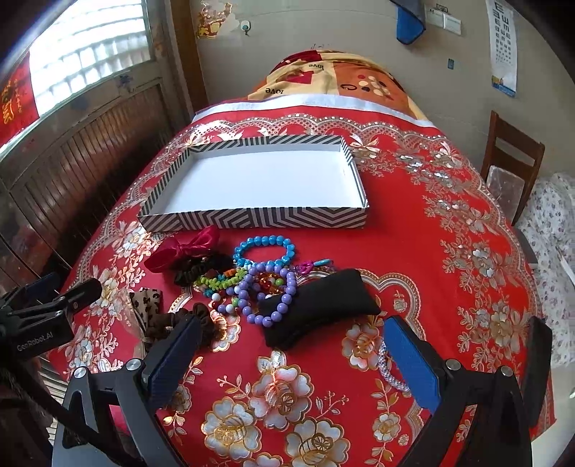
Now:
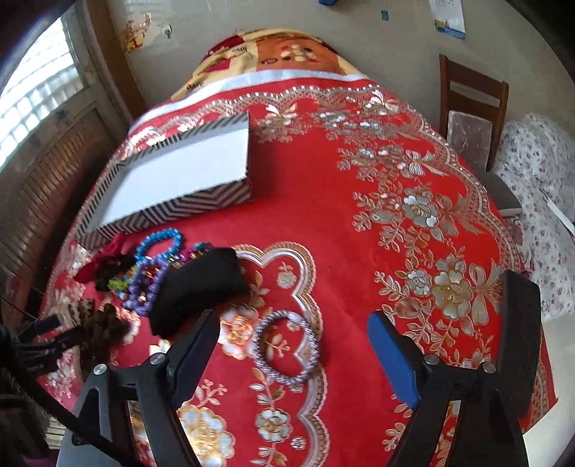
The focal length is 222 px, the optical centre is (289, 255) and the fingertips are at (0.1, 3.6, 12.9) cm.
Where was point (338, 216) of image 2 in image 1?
[431, 257]
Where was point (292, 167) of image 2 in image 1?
[389, 204]
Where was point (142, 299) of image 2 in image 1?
[250, 306]
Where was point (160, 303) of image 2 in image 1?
[290, 315]
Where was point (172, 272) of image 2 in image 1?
[301, 285]
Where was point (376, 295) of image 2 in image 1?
[458, 324]
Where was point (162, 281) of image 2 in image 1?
[294, 293]
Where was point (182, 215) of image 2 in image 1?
[292, 225]
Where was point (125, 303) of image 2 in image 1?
[221, 306]
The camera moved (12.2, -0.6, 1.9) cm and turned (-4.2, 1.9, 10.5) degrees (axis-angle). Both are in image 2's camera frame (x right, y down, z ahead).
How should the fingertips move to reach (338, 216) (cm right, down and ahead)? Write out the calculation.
Same point in image 1: (431, 257)
Lens distortion: too large to triangulate
Estimated depth ≈ 23.2 cm
Right of the camera ≈ 5.3 cm
Down from the camera ≈ -4.2 cm
From the fingertips = (right, down, depth) - fingertips = (5.3, -4.2, 23.2) - (0.1, 3.6, 12.9) = (5.2, -7.8, 10.3) cm
Between the fingers? no
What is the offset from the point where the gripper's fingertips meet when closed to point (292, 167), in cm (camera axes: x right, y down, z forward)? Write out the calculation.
Same point in image 1: (389, 204)
Lens distortion: too large to triangulate
Estimated depth ≈ 28.9 cm
Right of the camera ≈ 0.4 cm
Down from the camera ≈ -12.1 cm
From the fingertips = (right, down, depth) - fingertips = (0.4, -12.1, 28.9) - (0.1, 3.6, 12.9) = (0.3, -15.7, 16.0) cm
Between the fingers? no
